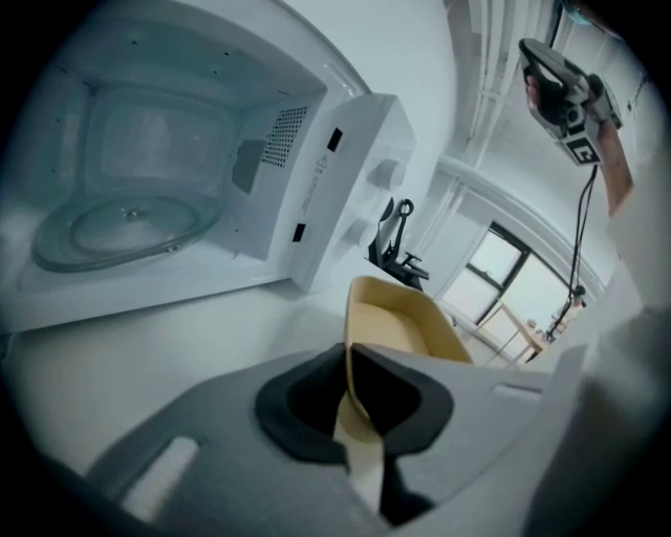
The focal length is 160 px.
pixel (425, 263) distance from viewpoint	2455 millimeters.
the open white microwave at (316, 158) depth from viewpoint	135 millimeters.
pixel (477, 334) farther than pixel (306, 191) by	1949 millimeters.
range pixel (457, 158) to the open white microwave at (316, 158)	3276 millimeters.
